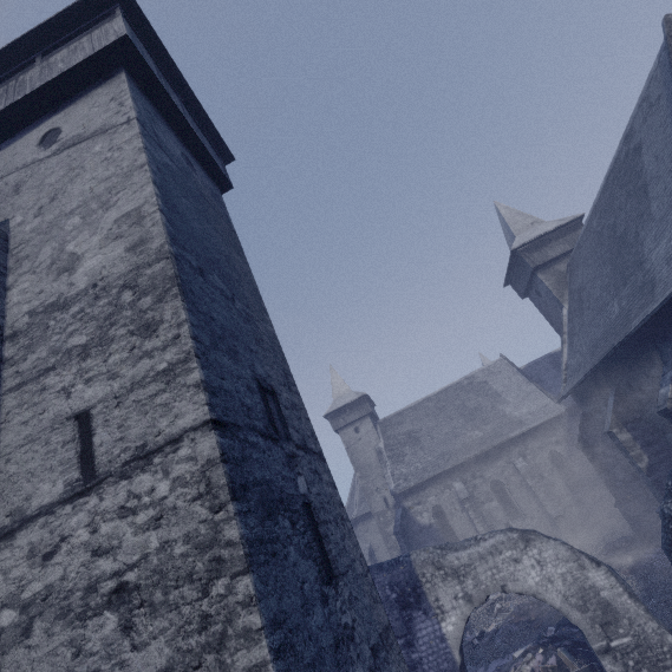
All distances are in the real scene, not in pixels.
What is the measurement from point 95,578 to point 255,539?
142 cm

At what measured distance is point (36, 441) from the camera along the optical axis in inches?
157

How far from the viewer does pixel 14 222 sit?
5733 millimetres

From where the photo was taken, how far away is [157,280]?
435 centimetres

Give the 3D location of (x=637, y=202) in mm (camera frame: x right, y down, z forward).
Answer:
(9733, -4352, 12417)

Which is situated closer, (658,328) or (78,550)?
(78,550)

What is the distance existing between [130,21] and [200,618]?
33.1 ft

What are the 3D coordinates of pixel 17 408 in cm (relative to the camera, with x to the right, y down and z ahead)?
(-365, 82, 424)

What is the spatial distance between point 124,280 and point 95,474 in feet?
7.26

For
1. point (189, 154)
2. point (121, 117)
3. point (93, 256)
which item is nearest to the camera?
point (93, 256)

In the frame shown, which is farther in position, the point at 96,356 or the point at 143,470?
the point at 96,356

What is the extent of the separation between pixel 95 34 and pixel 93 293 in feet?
18.8

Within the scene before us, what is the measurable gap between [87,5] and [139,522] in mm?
9295

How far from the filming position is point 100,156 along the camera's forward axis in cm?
573

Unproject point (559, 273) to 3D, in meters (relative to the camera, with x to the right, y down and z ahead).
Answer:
(12.63, -3.60, 21.78)

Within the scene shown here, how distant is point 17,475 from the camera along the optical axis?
3.88 metres

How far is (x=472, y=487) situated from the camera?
88.1ft

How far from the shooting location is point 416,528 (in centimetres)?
2688

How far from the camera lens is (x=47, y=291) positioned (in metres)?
4.86

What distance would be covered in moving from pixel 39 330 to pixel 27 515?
7.15 ft

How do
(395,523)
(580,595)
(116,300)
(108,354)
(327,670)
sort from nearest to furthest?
(327,670), (108,354), (116,300), (580,595), (395,523)

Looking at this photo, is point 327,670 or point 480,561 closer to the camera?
point 327,670

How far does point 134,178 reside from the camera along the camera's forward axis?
524 cm
